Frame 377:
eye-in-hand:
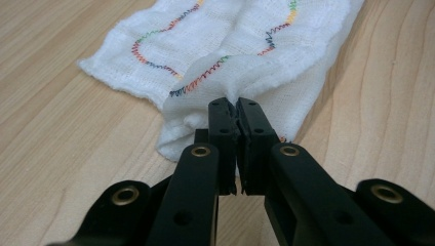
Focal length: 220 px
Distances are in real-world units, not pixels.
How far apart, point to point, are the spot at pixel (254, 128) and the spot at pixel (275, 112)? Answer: 35 mm.
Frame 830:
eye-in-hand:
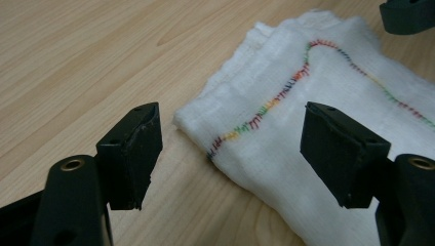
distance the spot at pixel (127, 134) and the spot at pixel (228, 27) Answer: 135 mm.
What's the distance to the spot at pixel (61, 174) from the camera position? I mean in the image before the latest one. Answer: 130 mm.
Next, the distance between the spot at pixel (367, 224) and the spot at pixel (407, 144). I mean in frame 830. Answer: 56 mm.
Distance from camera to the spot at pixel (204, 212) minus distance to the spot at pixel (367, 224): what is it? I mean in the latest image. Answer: 26 mm.
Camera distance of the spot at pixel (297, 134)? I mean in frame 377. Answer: 125 mm.
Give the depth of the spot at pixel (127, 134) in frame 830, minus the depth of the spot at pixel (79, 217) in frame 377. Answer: -44 mm.
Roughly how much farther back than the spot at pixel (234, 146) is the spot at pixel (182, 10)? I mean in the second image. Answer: 73 mm.
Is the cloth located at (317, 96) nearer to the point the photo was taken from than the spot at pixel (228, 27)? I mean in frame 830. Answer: Yes.
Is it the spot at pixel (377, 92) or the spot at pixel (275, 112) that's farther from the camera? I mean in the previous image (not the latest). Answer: The spot at pixel (377, 92).
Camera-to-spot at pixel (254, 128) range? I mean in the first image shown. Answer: 80 mm.
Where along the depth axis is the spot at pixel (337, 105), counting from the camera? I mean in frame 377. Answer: 135 mm.
